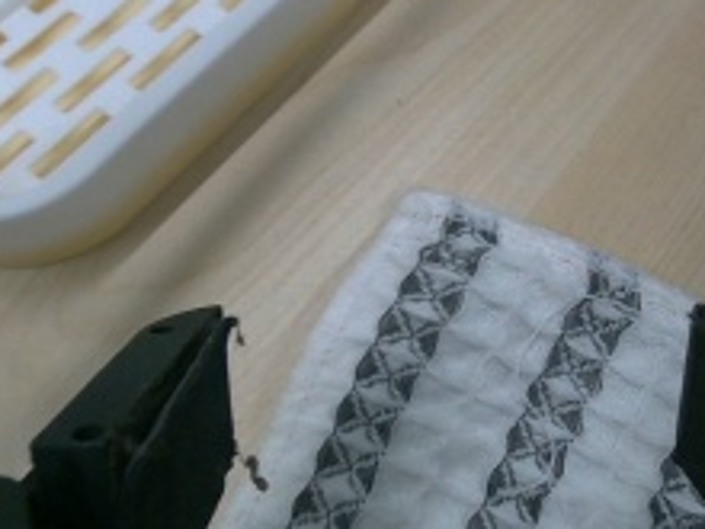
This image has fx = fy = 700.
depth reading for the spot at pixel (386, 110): 18 centimetres
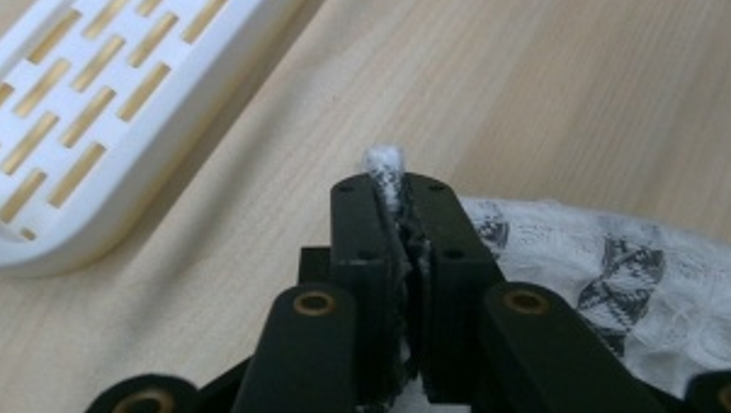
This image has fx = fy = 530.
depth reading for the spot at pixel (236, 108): 17 centimetres
